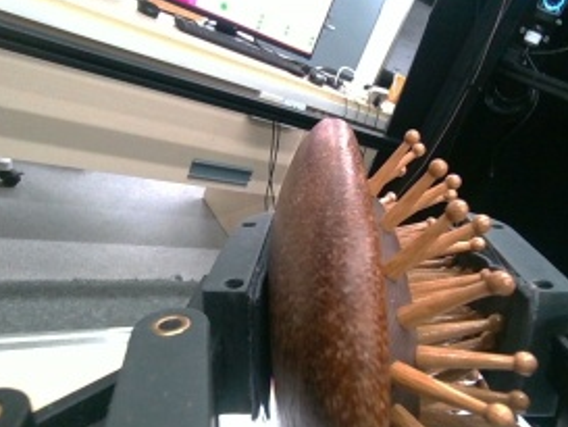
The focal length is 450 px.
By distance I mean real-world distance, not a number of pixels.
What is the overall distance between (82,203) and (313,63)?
100.6 cm

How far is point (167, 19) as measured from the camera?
4.634 feet

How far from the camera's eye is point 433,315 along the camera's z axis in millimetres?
82

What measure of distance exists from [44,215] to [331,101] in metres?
1.032

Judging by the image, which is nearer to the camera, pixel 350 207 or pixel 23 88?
pixel 350 207

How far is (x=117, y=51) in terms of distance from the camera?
990mm

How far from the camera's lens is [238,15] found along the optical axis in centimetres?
155.6

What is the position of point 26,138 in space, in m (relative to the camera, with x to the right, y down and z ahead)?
(-0.652, -0.190, 1.209)

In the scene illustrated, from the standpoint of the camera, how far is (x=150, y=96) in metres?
1.269

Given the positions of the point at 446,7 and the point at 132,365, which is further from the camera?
the point at 446,7

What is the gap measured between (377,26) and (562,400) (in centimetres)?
527.6

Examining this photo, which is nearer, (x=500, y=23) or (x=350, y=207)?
(x=350, y=207)

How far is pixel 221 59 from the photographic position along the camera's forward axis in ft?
4.201

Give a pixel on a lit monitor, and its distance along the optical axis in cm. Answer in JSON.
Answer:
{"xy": [246, 5], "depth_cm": 155.1}

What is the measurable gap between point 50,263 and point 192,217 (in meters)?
0.644

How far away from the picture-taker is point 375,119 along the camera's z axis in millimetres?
1584

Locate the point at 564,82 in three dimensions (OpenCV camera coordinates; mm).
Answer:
(763, -357, 1163)

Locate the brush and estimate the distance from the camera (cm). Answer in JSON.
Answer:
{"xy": [333, 315], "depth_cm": 6.6}

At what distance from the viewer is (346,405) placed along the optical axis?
2.41 inches
